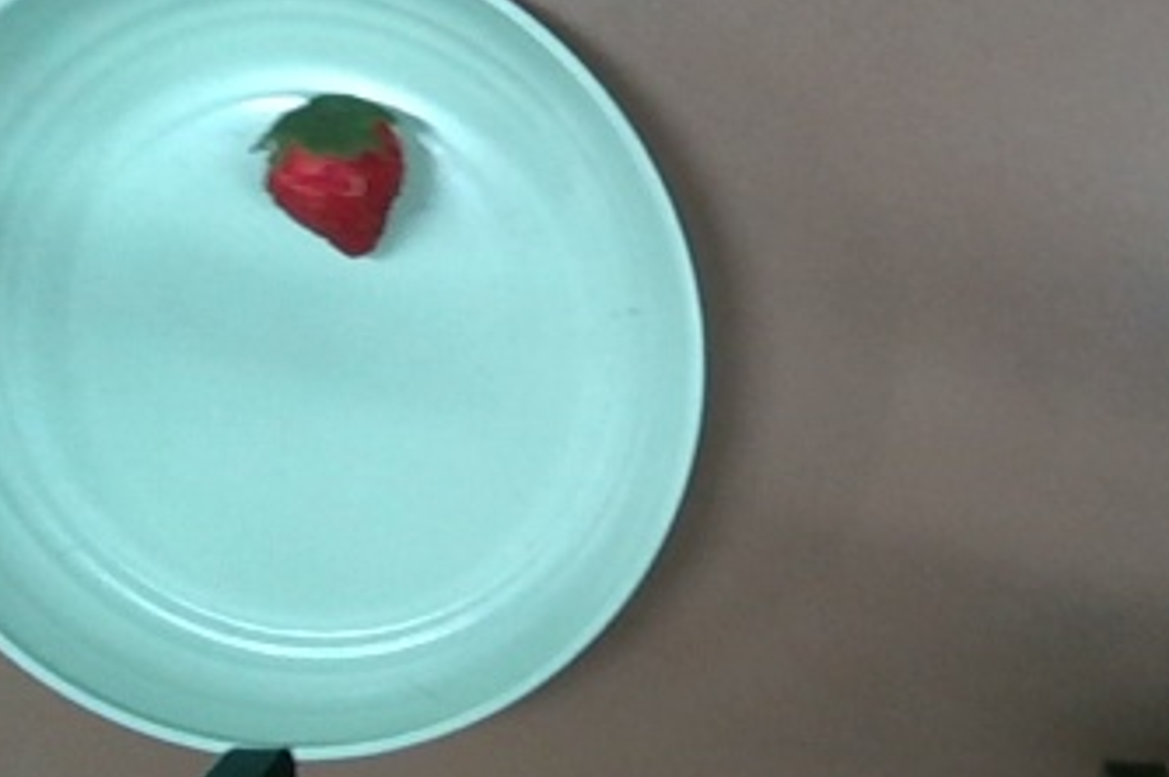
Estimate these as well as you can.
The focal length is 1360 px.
Quick check: is the red strawberry at (x=334, y=152) more than 20 millimeters wide?
1. Yes
2. No
1
On the screen, to get to the plate at (x=257, y=484), which vertical direction does the red strawberry at (x=334, y=152) need to take?
1. up
2. down
2
